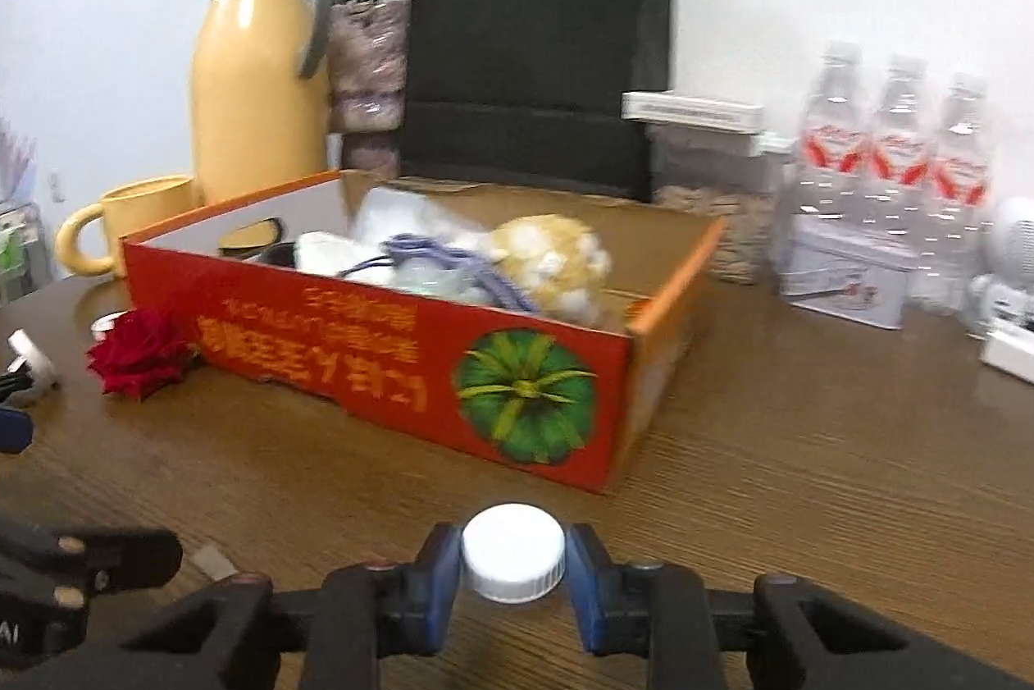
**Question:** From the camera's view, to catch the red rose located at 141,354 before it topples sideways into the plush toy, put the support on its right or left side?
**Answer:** right

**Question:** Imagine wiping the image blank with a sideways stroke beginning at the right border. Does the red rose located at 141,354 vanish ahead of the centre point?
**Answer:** no

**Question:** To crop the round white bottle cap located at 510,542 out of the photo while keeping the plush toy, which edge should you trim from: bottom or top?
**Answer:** bottom

